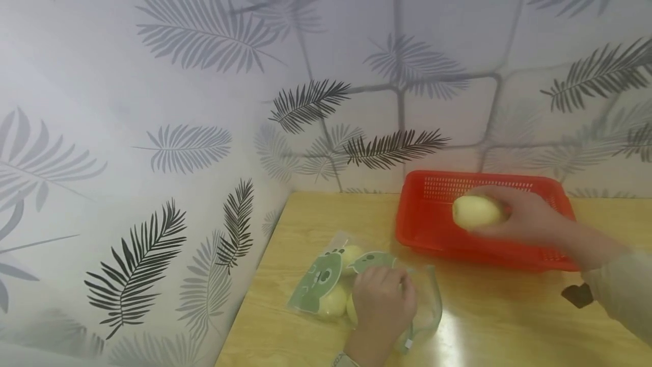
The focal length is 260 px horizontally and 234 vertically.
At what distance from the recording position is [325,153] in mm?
761

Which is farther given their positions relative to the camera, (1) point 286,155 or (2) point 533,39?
(1) point 286,155

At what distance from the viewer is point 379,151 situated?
28.17 inches

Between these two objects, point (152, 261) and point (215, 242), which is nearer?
point (152, 261)

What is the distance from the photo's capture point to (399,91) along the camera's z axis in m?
0.573

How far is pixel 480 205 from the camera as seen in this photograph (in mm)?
444

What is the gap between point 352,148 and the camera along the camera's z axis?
72.0 centimetres

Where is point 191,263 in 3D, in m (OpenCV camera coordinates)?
(-0.252, 0.167, 0.497)

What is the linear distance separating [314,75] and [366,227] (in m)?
0.465

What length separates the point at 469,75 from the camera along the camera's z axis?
0.520 m

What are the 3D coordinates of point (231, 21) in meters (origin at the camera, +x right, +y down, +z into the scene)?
(-0.187, -0.357, 0.523)

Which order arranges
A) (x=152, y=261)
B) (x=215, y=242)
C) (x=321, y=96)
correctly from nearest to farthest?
(x=152, y=261), (x=215, y=242), (x=321, y=96)

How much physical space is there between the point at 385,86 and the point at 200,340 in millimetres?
714

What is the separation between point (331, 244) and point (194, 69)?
556 mm

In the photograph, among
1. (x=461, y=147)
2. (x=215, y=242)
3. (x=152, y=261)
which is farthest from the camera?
(x=461, y=147)

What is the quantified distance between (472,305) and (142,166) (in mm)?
699

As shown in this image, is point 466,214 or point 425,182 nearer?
point 466,214

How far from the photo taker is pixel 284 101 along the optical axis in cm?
64.7

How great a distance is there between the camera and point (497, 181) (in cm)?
68.9

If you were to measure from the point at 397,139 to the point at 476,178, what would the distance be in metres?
0.242

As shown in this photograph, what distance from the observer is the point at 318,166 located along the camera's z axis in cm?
80.8

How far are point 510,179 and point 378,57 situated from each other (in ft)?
1.573

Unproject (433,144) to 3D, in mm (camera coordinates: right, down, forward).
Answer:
(276, -112, 668)
